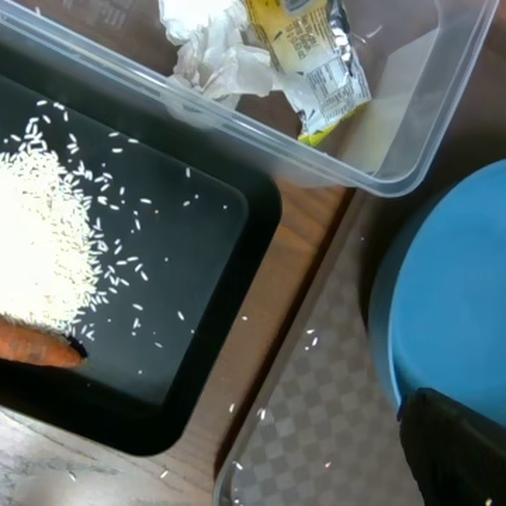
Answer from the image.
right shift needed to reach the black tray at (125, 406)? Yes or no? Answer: No.
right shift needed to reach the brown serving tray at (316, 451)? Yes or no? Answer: Yes.
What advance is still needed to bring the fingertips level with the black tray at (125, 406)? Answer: Approximately 15.7 cm.
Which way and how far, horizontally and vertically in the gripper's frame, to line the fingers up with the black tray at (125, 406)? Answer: 4.2 cm left / 15.3 cm down.
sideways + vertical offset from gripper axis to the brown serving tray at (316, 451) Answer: 9.1 cm right / 19.7 cm down.
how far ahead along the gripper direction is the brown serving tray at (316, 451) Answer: Approximately 15.9 cm.
